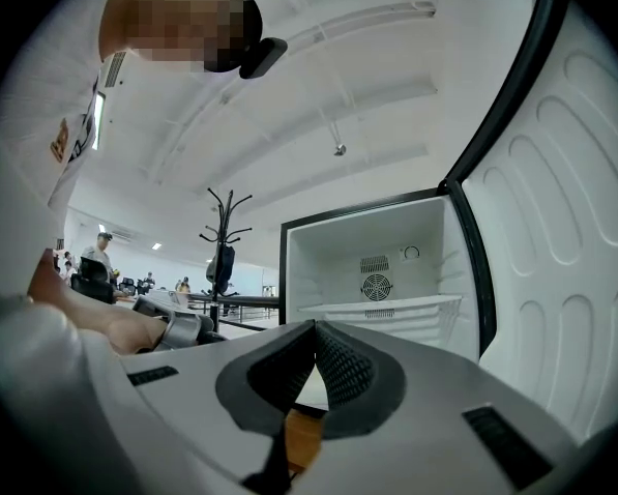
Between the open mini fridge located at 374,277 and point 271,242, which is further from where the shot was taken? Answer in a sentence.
Of the pair point 271,242 and the open mini fridge located at 374,277, the one farther out is point 271,242.
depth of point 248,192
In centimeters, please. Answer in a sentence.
The estimated depth of point 248,192 from the camera is 392.5 cm.
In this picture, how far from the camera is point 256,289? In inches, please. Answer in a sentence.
From where the picture was taken, point 256,289 is about 246.1 in away.
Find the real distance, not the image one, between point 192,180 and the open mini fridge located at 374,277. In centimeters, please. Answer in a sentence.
The open mini fridge located at 374,277 lies at a distance from point 192,180 of about 454.8 cm.
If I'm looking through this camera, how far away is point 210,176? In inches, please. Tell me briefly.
Point 210,176 sits 127.5 in from the camera.
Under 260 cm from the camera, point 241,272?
no
